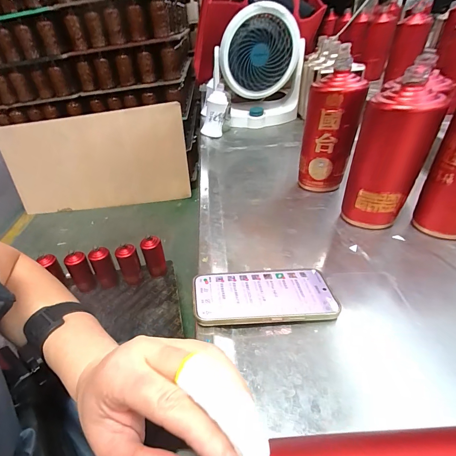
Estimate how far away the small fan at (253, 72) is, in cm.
79.4
